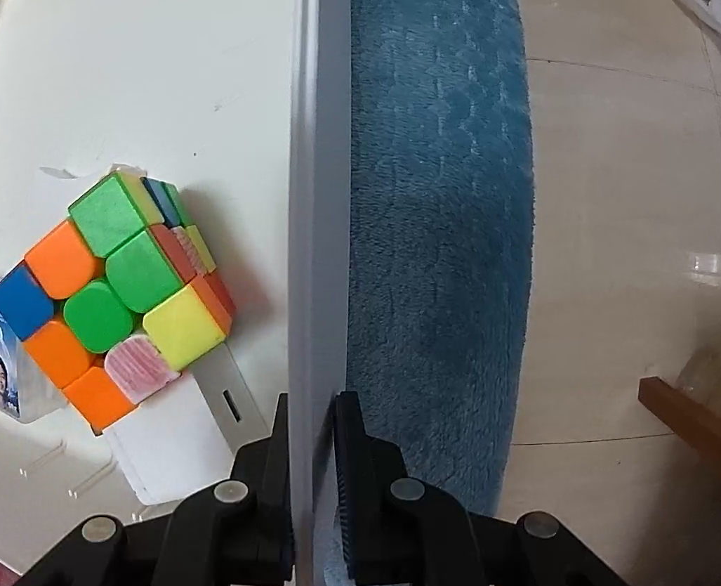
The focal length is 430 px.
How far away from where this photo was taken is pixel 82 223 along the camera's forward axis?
0.305 feet

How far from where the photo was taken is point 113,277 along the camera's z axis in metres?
0.097

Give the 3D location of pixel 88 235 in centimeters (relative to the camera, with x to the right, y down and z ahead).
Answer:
(-6.9, -1.5, 9.4)

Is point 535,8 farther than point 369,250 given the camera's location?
Yes

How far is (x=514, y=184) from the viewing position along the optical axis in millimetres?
144

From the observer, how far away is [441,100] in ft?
0.466

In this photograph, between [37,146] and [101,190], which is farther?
[37,146]

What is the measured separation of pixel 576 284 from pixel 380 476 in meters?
0.817

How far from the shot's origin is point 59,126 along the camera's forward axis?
16.3 cm

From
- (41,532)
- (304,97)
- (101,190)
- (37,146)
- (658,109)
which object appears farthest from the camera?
(658,109)

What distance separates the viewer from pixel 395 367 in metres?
0.153

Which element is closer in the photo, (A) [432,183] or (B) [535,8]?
(A) [432,183]

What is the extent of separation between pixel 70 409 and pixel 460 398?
187mm

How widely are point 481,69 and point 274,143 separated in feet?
0.270

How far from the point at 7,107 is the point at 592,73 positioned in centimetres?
95.8

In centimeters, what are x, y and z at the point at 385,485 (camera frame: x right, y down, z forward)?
(0.6, 3.9, 8.1)

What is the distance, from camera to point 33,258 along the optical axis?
0.306 feet

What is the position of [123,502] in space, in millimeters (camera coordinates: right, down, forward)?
(-101, 92, 153)

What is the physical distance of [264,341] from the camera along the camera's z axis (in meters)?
0.161

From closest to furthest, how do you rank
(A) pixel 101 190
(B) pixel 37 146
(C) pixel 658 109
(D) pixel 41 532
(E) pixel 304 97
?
(E) pixel 304 97 → (A) pixel 101 190 → (D) pixel 41 532 → (B) pixel 37 146 → (C) pixel 658 109

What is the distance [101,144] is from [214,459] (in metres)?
0.144

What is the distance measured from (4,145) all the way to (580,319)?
2.943 feet

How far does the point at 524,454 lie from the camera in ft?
2.712
